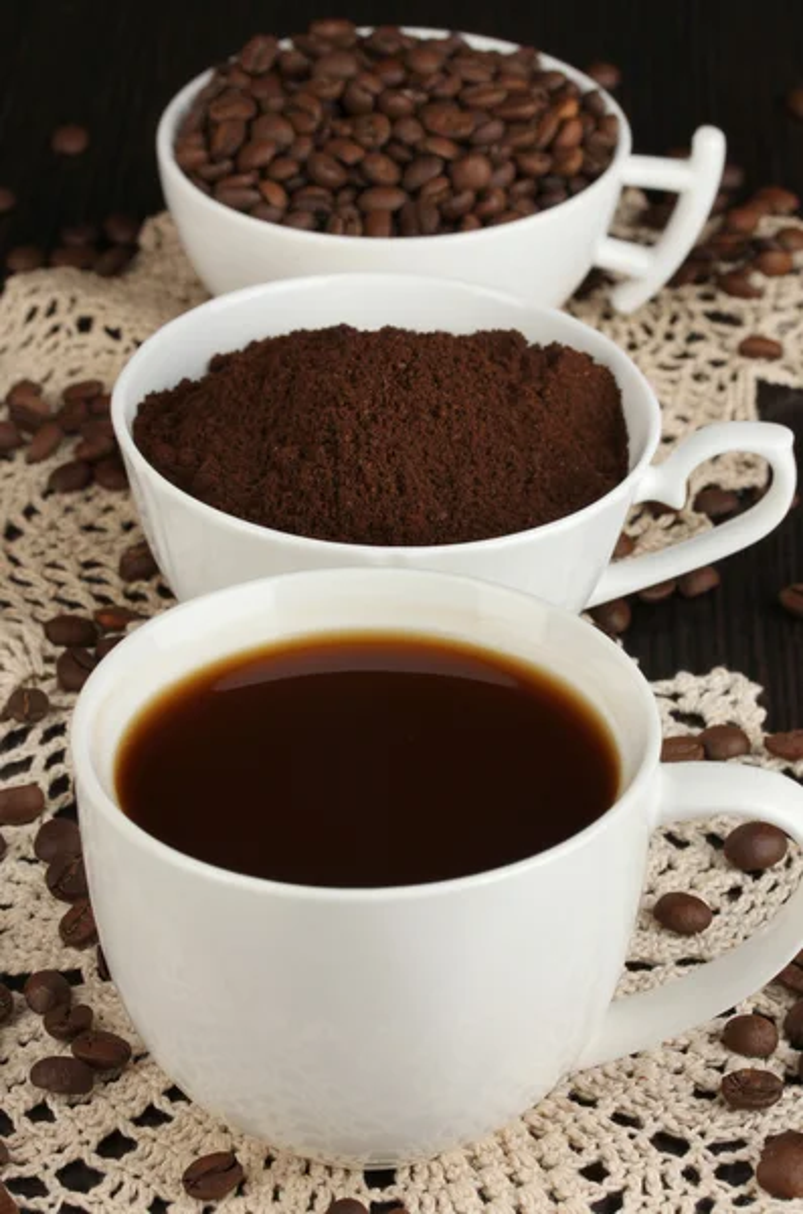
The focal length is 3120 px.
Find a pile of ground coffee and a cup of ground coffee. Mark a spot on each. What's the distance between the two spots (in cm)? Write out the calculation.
Pile of ground coffee: pixel (393, 436), depth ~ 55.8 cm
Cup of ground coffee: pixel (409, 440), depth ~ 55.8 cm
Offset in the image plane ~ 0.3 cm
Depth offset = 55.8 - 55.8 = 0.0 cm
Total distance = sqrt(offset in the image plane**2 + depth offset**2) = sqrt(0.3**2 + 0.0**2) = 0.3 cm
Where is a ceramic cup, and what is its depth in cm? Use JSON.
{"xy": [500, 561], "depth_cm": 54.5}
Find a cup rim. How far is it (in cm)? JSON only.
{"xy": [340, 893], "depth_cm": 42.7}
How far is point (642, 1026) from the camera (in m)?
0.476
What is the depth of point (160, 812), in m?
0.452
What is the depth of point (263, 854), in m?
0.446
